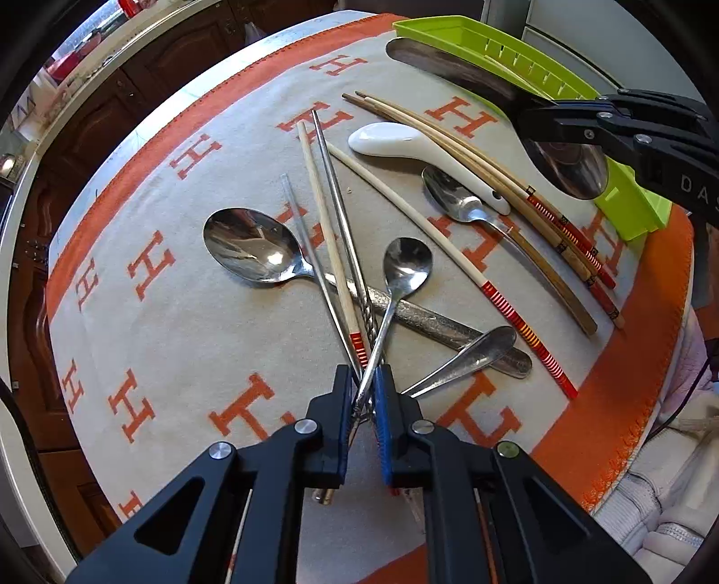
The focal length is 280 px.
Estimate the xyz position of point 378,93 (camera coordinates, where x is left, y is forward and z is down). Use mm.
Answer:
(-19, 193, -188)

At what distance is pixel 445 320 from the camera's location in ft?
0.467

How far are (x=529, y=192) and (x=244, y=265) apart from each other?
18.9cm

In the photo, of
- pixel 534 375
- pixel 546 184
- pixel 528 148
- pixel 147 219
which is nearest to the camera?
pixel 528 148

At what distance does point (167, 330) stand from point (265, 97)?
0.234 metres

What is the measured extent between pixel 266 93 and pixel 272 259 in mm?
204

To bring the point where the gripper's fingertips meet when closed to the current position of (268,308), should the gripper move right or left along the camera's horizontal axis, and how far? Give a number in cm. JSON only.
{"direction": "left", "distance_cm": 5.2}

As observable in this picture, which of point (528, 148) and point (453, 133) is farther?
point (453, 133)

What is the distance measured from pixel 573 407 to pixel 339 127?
0.847ft

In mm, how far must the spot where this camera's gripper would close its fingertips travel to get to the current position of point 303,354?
35

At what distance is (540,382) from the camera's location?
0.131 meters

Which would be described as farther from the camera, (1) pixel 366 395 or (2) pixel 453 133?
(2) pixel 453 133

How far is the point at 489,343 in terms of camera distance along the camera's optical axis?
136 millimetres

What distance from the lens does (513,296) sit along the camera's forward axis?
14.3cm

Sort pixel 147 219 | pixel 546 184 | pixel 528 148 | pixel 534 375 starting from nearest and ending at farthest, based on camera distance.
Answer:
pixel 528 148 < pixel 534 375 < pixel 546 184 < pixel 147 219

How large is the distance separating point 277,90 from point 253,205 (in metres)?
0.152

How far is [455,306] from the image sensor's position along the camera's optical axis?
0.480 feet

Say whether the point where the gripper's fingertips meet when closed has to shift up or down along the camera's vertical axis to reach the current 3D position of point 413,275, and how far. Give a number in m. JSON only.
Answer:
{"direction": "up", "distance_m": 0.051}

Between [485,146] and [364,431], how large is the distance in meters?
0.213

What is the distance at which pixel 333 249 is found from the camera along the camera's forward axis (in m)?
0.158

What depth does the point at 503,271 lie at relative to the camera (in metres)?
0.148

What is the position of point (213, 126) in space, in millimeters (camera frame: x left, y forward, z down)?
(144, 206, -178)

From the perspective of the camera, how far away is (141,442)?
14.3 cm

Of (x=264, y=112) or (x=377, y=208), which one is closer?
(x=377, y=208)

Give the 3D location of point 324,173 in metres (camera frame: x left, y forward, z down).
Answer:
(0.023, 0.175, -0.091)

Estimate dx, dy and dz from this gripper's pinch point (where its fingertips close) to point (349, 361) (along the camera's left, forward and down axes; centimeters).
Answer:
(0.4, 1.4, -0.5)

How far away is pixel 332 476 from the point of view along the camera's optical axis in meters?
0.067
